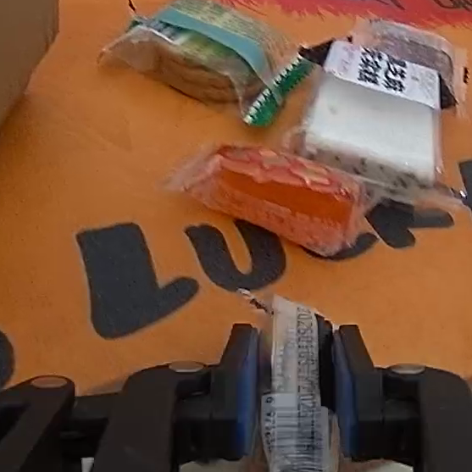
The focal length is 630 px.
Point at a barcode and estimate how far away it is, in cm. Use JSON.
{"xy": [296, 385], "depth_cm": 13.0}
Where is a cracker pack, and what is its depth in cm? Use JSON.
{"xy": [194, 47], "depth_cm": 24.0}
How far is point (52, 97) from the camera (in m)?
0.23
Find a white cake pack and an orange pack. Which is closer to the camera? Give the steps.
White cake pack: at (377, 123), depth ≈ 22.3 cm
Orange pack: at (279, 196), depth ≈ 19.3 cm
Depths: 19.3 < 22.3
Closer to the camera: orange pack
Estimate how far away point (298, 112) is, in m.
0.26
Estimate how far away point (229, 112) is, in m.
0.24
